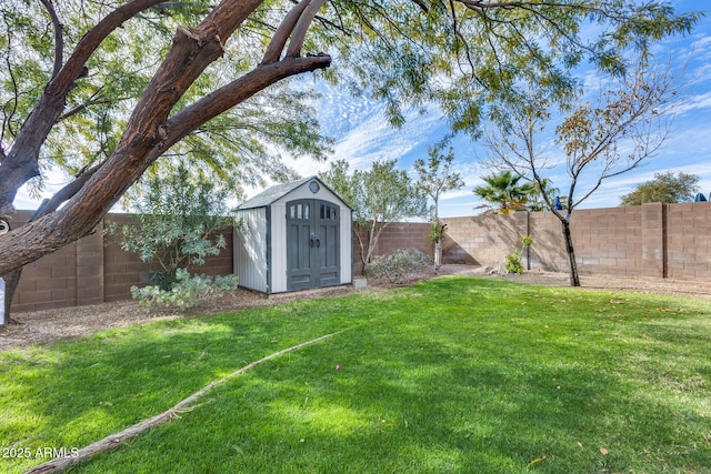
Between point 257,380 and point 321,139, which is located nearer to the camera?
point 257,380

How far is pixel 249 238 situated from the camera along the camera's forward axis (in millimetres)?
6469

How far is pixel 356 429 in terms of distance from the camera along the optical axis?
72.8 inches

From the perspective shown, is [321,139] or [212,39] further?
[321,139]

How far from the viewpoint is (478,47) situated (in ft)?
14.8

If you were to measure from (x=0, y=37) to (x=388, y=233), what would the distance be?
8693mm

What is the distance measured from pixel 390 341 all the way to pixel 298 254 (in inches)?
134

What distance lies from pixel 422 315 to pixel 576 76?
150 inches

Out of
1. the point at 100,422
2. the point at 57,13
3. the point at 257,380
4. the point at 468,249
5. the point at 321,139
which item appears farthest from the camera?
the point at 468,249

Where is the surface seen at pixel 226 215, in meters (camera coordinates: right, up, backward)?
(-2.50, 0.41, -5.95)

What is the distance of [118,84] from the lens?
13.0 feet

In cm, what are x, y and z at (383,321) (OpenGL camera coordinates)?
(39, -116, -424)

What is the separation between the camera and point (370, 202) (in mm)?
8297

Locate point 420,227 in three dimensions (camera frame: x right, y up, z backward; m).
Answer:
(2.33, 0.36, -11.05)

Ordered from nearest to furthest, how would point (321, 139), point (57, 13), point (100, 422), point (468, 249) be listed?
point (100, 422) → point (57, 13) → point (321, 139) → point (468, 249)

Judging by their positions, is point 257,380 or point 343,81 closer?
point 257,380

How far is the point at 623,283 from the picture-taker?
277 inches

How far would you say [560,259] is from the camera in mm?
8914

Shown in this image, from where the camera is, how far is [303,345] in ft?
10.9

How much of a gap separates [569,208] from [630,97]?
8.05 ft

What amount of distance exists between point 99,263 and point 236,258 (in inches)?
93.3

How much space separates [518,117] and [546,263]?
6214 millimetres

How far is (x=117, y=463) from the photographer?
5.16 ft
